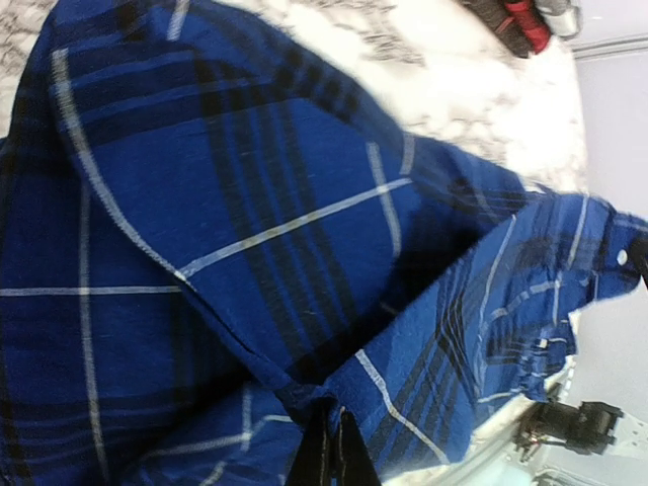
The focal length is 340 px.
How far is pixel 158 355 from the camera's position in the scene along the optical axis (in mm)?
127

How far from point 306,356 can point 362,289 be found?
47 millimetres

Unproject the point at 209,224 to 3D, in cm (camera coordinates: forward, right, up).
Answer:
(12.8, -4.8, 1.0)

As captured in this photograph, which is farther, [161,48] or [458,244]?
[458,244]

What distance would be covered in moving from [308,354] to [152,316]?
0.074 m

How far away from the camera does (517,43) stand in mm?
305

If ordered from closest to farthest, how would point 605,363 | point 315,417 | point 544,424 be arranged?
1. point 315,417
2. point 544,424
3. point 605,363

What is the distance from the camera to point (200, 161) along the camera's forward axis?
4.84 inches

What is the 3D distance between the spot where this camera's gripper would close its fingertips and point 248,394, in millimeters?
67

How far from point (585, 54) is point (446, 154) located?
738 mm

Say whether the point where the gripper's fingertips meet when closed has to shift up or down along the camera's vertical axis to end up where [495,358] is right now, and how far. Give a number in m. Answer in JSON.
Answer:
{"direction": "down", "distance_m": 0.049}

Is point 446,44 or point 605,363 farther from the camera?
point 605,363

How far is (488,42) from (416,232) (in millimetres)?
272

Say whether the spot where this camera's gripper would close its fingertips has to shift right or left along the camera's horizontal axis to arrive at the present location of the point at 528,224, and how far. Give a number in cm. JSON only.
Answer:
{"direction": "right", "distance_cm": 14.8}

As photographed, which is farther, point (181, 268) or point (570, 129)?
point (570, 129)

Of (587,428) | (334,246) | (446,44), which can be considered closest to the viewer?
(334,246)

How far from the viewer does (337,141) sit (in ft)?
0.502

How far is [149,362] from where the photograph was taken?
0.124 m

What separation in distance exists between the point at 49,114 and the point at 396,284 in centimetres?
19.0

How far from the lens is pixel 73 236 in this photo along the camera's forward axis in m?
0.107

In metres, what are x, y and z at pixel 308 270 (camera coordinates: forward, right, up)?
(0.158, -0.010, -0.010)

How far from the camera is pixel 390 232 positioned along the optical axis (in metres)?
0.182

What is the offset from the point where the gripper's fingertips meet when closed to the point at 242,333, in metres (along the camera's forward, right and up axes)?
(0.046, -0.038, 0.017)

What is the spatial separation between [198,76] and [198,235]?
0.213 ft

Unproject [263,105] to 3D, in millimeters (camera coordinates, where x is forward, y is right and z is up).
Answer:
(135, -28, 61)

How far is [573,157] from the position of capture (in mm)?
496

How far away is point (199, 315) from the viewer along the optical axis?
142 millimetres
